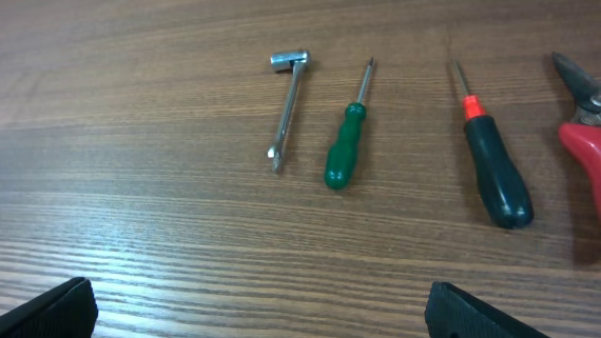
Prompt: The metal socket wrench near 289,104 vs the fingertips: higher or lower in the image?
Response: higher

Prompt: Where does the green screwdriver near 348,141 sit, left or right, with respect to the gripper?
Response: right

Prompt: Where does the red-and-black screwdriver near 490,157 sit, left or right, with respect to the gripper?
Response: right

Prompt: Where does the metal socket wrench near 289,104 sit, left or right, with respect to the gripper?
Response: right

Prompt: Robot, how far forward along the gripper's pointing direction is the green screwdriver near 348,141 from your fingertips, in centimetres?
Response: 14.8 cm

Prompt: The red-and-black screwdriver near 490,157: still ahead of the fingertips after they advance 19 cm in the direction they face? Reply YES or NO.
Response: NO

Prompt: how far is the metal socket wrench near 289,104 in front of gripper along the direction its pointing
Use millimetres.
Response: 206 mm

